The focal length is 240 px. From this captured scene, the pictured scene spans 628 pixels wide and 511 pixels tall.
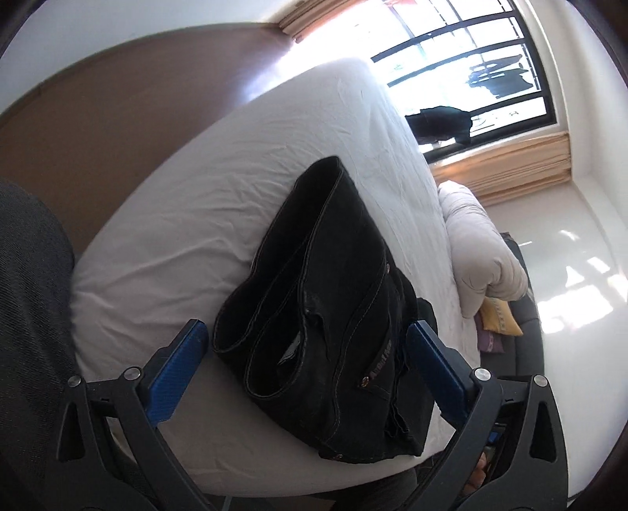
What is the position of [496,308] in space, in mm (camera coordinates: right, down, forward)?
(1430, 401, 1400)

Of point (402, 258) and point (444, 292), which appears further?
point (444, 292)

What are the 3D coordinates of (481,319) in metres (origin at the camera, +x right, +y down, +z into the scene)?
(1.278, 0.475, 1.417)

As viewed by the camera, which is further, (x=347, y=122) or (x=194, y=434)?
(x=347, y=122)

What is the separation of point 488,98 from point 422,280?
3.113 meters

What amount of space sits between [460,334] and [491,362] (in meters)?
0.733

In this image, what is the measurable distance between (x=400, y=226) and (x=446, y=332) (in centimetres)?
56.7

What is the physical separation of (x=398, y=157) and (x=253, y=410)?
2.606 feet

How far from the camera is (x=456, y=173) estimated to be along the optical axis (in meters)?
2.346

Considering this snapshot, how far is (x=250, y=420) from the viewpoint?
0.442 feet

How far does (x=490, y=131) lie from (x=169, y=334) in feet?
11.681

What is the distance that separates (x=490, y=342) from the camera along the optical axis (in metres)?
1.339

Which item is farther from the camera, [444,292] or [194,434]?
[444,292]

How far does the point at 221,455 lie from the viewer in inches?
4.24

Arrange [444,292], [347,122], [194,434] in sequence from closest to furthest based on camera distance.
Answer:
[194,434], [347,122], [444,292]

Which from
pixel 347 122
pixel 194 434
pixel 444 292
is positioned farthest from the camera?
pixel 444 292

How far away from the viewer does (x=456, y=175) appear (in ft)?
7.726

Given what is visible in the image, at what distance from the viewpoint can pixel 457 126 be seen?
216.2 centimetres

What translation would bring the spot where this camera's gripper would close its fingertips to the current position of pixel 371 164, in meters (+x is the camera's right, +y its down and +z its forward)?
(0.124, -0.215, 0.316)

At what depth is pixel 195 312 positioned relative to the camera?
13.1 cm

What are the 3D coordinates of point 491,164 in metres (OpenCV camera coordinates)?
(2.097, -1.052, 2.047)

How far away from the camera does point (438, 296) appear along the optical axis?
2.395 feet

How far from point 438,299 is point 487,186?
2.116m

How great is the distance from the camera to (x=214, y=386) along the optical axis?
0.126 metres

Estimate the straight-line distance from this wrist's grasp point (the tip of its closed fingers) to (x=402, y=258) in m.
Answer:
0.380

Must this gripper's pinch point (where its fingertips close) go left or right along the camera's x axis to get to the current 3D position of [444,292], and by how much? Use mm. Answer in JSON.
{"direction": "right", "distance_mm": 561}

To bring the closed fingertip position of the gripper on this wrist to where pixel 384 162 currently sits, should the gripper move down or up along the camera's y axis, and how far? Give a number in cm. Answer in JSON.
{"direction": "up", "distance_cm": 26.4}
